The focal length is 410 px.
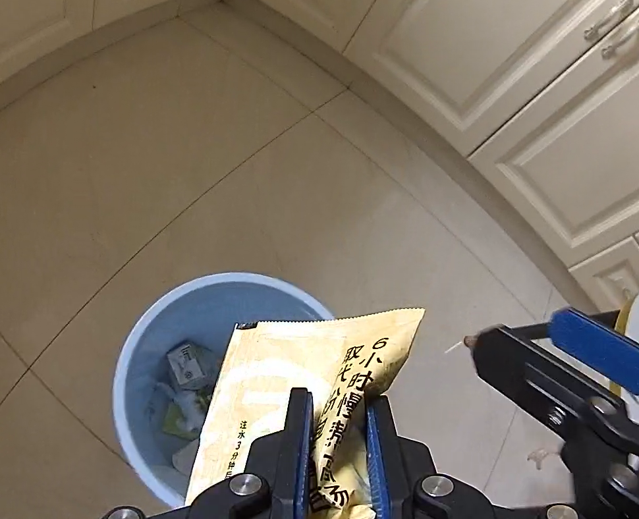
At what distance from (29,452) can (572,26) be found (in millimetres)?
1239

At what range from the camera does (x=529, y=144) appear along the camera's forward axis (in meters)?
0.891

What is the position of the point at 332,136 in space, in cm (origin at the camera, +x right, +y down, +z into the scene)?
(3.1, -31.4, 104.6)

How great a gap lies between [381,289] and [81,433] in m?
0.653

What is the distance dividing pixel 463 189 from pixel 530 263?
1.001 feet

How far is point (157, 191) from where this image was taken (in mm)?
799

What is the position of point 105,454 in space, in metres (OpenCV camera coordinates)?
(-0.344, 0.298, 0.557)

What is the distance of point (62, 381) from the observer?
580 millimetres

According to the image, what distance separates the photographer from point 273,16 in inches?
42.92

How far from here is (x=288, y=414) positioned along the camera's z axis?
0.343 feet

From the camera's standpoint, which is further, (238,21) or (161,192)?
(238,21)

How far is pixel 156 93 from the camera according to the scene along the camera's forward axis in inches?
35.42

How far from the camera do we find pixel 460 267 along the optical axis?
1.018 meters

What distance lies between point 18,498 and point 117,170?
25.07 inches

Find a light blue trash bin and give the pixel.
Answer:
(137,367)

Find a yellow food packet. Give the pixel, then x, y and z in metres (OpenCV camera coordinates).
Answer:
(315, 367), at (-0.001, 0.033, 0.128)

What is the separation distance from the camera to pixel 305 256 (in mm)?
865

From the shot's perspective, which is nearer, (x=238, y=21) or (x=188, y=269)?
(x=188, y=269)

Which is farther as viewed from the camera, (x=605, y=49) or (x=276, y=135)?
(x=276, y=135)
